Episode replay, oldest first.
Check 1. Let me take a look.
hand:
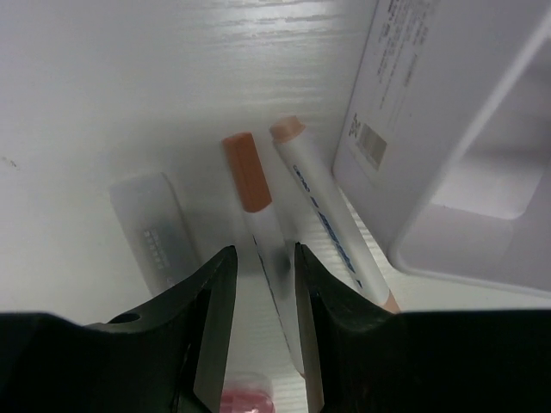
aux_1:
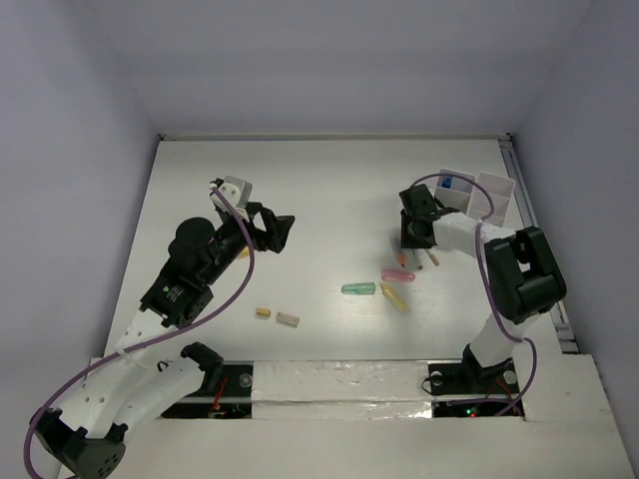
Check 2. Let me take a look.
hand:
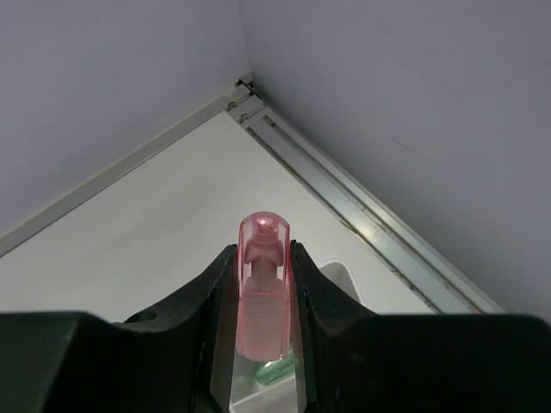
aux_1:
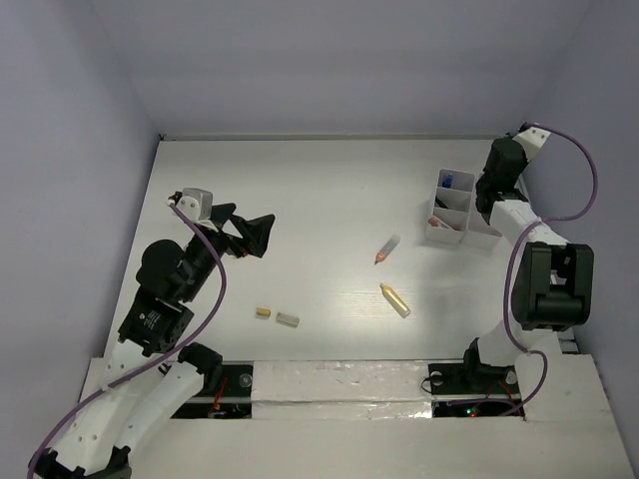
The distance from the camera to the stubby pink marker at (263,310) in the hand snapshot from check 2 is 149 millimetres.
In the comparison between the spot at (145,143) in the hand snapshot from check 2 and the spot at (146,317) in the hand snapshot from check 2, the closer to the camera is the spot at (146,317) in the hand snapshot from check 2.
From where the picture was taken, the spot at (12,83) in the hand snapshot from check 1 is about 124 millimetres away.
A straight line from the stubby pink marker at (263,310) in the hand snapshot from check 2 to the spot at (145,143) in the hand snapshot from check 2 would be 361 millimetres long.
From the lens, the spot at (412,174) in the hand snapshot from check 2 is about 328 millimetres away.
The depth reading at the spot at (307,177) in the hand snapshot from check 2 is 405 millimetres.
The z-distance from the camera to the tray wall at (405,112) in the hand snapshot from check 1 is 80 millimetres.
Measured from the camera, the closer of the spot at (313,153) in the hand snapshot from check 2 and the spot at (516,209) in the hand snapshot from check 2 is the spot at (516,209) in the hand snapshot from check 2.
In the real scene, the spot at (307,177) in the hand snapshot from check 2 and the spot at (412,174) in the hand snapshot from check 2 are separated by 122 millimetres, point to point.
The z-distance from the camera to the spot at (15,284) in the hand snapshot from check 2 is 354 millimetres.
